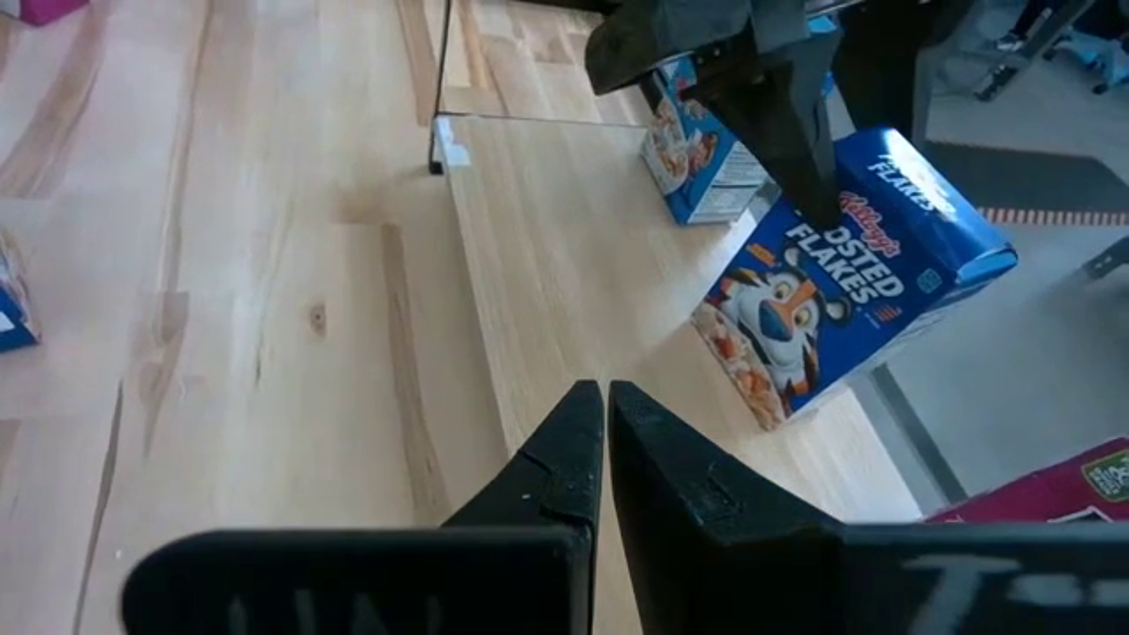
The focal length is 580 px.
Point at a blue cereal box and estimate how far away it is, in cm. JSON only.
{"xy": [821, 298], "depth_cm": 23.4}
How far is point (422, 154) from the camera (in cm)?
39.5
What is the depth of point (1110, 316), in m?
2.08
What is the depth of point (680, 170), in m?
0.35
